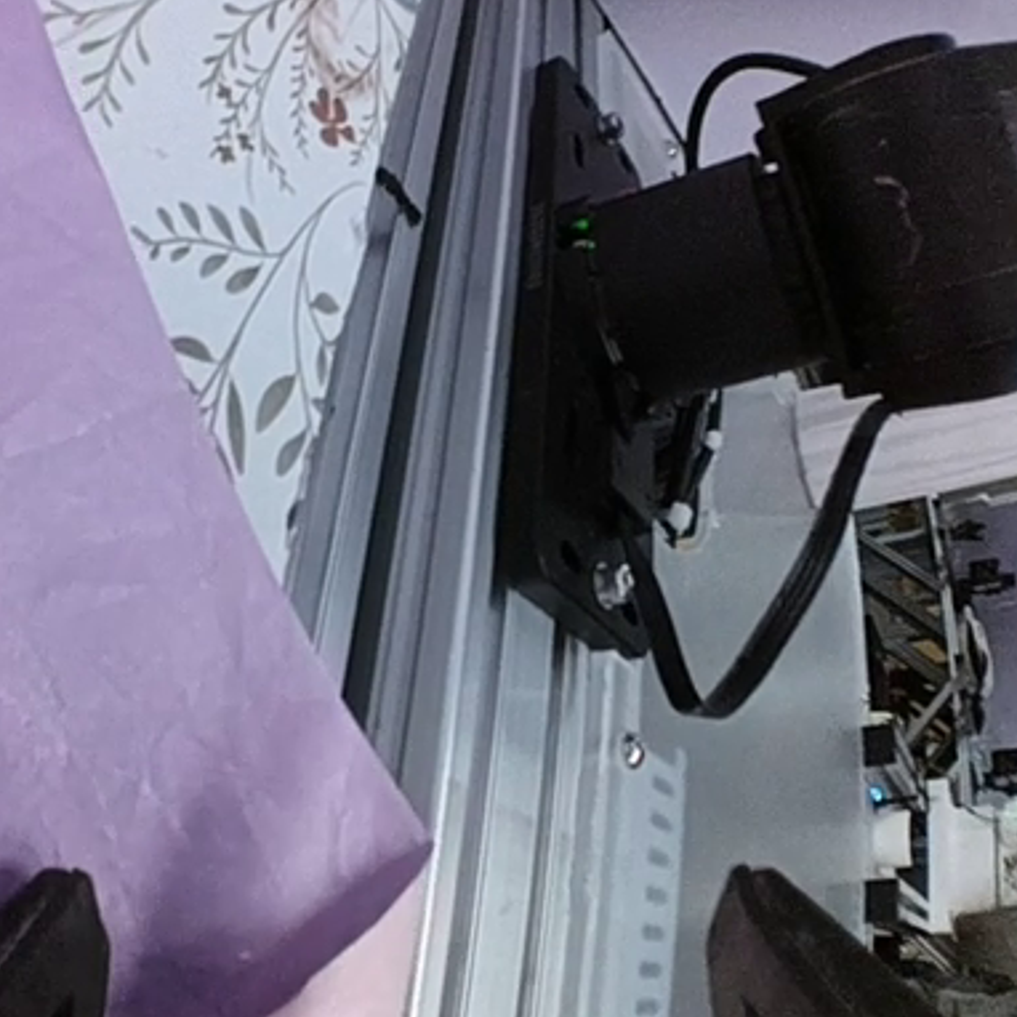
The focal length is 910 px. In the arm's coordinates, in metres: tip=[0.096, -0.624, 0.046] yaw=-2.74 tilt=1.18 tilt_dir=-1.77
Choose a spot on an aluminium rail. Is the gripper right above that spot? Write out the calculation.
Aluminium rail: pixel (467, 634)
Spot straight below the gripper: (198, 901)
Error right in the picture ≈ 0.067 m
Error up in the picture ≈ 0.052 m
Picture right, in the arm's axes = (cos(yaw), sin(yaw)) = (cos(-2.74), sin(-2.74)) = (-0.920, -0.391)
Picture up, in the arm's axes = (-sin(yaw), cos(yaw)) = (0.391, -0.920)
Move = error right × picture right + error up × picture up = 0.067 × (-0.920, -0.391) + 0.052 × (0.391, -0.920) = (-0.041, -0.074) m
Target = tip + move = (0.096, -0.624) + (-0.041, -0.074) = (0.055, -0.698) m
Distance to move = √((-0.041)² + (-0.074)²) = 0.085 m
Lined up (within 0.02 m)? 0.085 ≥ 0.02, so no
